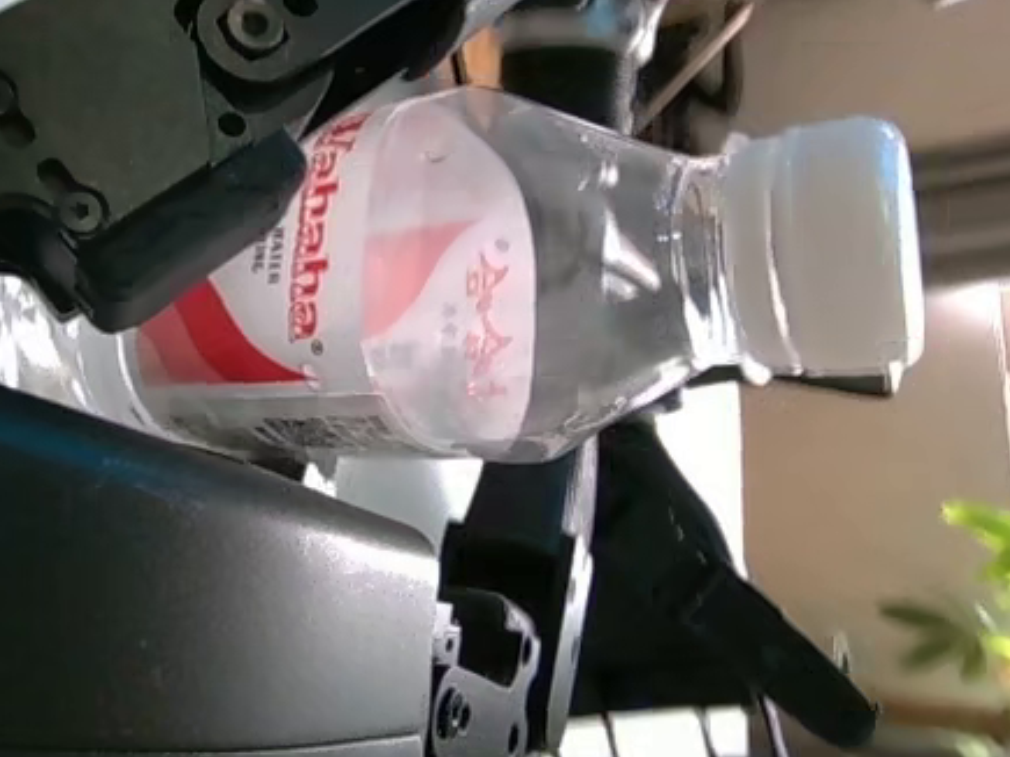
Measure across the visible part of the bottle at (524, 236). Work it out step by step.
True size ≈ 5.2 cm
Edges: (519, 461), (527, 103)
Size in the image = √((527 - 519)² + (461 - 103)²) = 358 px
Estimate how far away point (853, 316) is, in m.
0.10
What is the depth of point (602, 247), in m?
0.12
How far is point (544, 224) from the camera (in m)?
0.12
